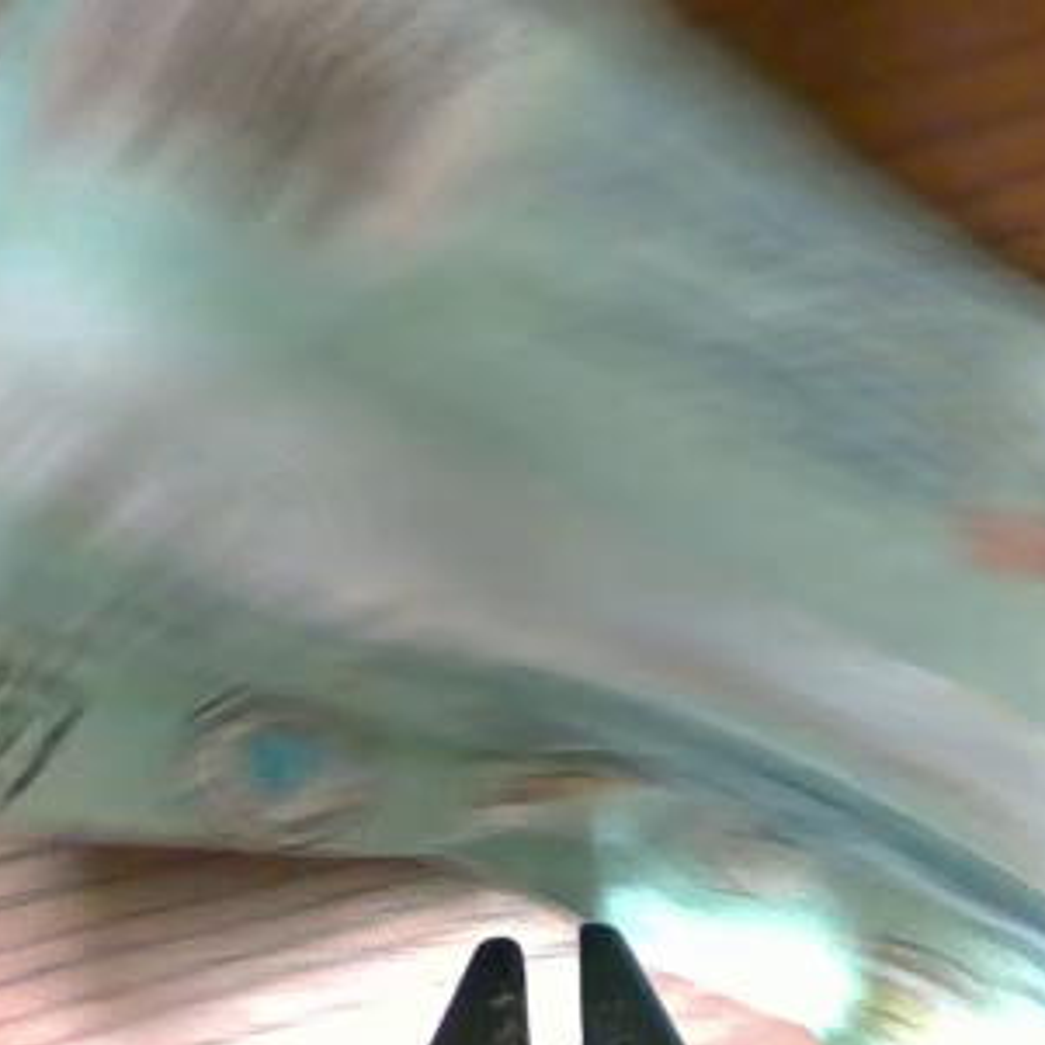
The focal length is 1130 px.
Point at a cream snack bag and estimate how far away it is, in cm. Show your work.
Position in the image: (522, 508)
Edge pixels: (496, 880), (749, 86)
Span in pixels = √((749 - 496)² + (880 - 86)²) = 833 px
True span ≈ 7.6 cm
Depth = focal length · true span / span in pixels = 1130 · 7.6 / 833 = 10.3 cm
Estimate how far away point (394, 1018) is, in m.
0.117
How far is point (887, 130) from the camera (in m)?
0.106
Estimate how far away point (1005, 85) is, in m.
0.107
